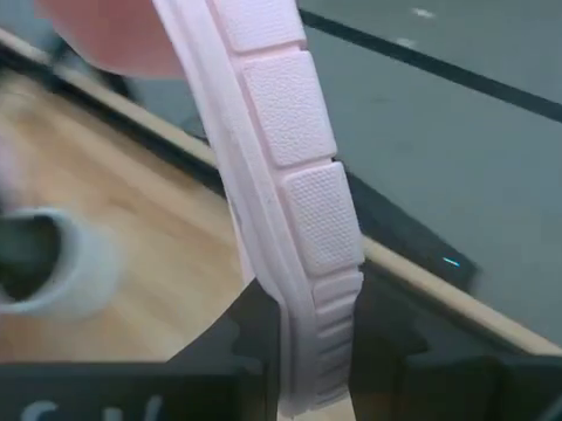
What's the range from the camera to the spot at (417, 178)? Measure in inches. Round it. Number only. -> 53
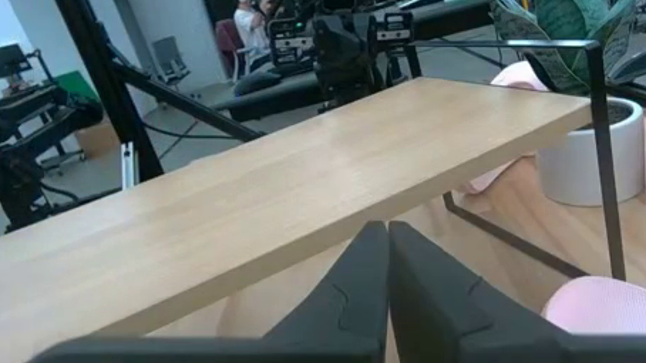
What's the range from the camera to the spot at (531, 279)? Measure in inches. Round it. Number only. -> 14
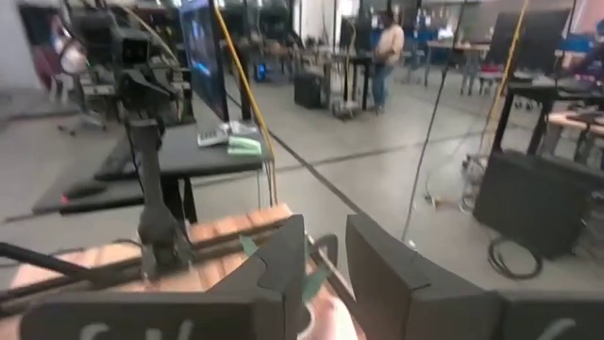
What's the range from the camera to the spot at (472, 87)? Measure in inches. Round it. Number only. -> 230
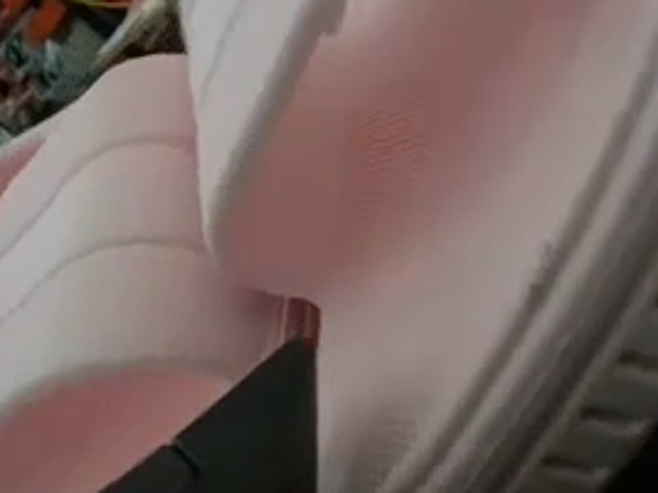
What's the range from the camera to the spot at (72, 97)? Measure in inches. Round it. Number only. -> 128
